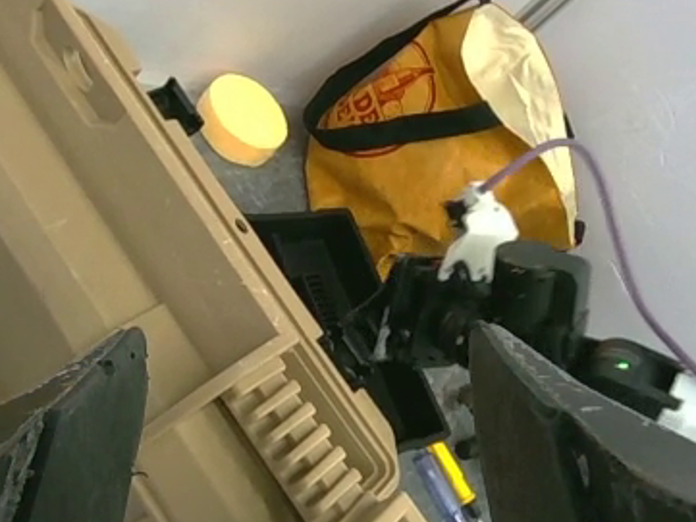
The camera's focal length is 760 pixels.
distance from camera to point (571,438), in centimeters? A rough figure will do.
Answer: 9 centimeters
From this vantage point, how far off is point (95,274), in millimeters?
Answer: 217 millimeters
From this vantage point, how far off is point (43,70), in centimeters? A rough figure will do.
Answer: 22 centimeters
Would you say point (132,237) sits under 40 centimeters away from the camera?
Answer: yes
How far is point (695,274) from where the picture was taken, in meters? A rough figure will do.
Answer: 0.92 meters
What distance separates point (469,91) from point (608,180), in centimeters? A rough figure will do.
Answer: 26 centimeters
